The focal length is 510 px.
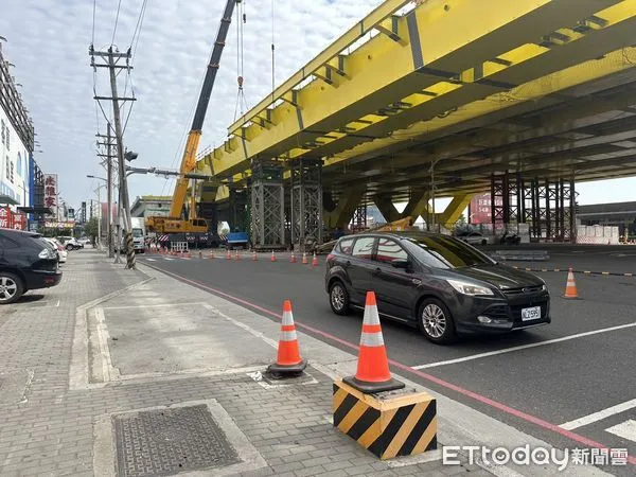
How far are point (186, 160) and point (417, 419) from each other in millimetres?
50022

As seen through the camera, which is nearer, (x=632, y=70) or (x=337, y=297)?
(x=337, y=297)

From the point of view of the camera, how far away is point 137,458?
347cm

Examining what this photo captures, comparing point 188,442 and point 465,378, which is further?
point 465,378

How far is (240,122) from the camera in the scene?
34.2 metres

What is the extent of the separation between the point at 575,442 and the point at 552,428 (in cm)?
26

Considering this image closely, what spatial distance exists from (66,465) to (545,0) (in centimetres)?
1319

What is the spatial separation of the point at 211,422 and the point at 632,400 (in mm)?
3770

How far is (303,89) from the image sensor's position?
25.7 meters

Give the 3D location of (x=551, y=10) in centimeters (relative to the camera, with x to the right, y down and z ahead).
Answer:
(560, -548, 1222)

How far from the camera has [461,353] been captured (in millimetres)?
6438

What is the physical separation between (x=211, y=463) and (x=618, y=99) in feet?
82.0

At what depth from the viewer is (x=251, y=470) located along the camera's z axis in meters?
3.31

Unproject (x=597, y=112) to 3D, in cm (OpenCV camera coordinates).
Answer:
(1309, -588, 2388)

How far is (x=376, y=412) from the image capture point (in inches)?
137

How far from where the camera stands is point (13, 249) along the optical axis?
11141 millimetres

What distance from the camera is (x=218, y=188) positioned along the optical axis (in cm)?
6638

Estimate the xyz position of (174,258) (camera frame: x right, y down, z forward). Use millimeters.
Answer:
(-10155, 1387, 36031)

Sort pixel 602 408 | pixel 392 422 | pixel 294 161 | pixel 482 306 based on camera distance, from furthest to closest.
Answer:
1. pixel 294 161
2. pixel 482 306
3. pixel 602 408
4. pixel 392 422

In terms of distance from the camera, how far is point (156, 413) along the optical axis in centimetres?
431

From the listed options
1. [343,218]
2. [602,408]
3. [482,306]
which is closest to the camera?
[602,408]

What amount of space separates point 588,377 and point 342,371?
2.58 meters

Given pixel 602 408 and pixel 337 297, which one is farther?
pixel 337 297
